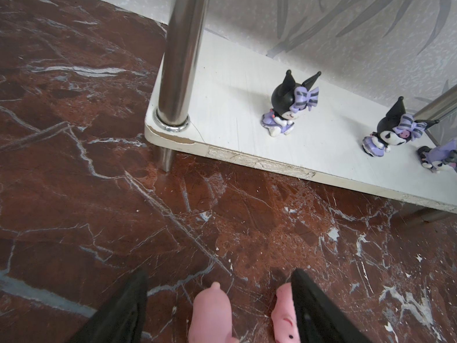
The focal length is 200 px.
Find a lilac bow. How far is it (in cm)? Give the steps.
Location: (407, 124)
Endpoints: (400, 121), (422, 134)
Span in pixels = √((422 - 400)² + (134 - 121)²) = 26 px
Physical span ≈ 2.7 cm
Depth = focal length · physical span / span in pixels = 200 · 2.7 / 26 = 20.8 cm
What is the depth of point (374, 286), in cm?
23.4
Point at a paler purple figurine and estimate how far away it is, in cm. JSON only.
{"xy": [293, 99], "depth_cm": 17.1}
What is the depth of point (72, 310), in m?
0.134
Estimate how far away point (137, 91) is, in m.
0.262
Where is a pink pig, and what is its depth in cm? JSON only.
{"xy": [212, 314], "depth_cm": 14.0}
